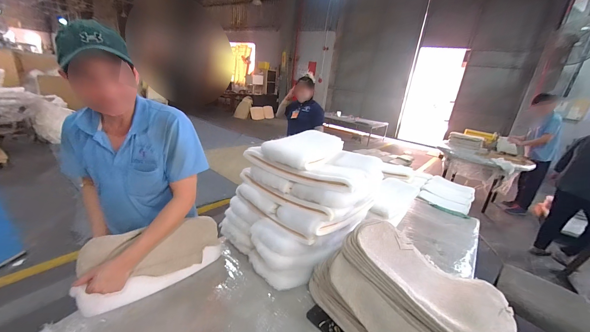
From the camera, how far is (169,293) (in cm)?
89.9

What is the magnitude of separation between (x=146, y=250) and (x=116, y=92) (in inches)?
20.12

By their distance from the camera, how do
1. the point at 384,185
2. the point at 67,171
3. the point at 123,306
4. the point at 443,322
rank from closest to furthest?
the point at 443,322, the point at 123,306, the point at 67,171, the point at 384,185

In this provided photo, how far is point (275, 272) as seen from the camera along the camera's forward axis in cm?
90.6

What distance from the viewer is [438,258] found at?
1.209 meters

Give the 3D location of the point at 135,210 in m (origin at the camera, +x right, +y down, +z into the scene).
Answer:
(-0.557, 0.155, 0.872)

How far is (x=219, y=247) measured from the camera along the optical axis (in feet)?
3.520

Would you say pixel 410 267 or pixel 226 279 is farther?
pixel 226 279

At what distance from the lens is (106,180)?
0.866 meters

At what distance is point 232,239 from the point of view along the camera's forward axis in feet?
3.639

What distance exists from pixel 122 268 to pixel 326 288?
0.668 meters

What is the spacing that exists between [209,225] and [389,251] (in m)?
0.678

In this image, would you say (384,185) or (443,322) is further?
(384,185)

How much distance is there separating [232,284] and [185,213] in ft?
1.108

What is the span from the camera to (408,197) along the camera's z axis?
1.494m

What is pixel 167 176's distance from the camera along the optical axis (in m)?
0.868

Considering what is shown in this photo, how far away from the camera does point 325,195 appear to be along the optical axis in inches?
33.18

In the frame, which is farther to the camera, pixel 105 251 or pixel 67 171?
pixel 67 171

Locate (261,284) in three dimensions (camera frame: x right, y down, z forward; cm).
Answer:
(-13.0, 46.4, 97.1)

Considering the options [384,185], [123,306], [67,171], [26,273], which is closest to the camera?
[123,306]

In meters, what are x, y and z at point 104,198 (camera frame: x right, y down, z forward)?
(-0.683, 0.118, 0.891)

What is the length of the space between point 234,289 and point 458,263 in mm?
1180

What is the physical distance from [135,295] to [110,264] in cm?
15.4
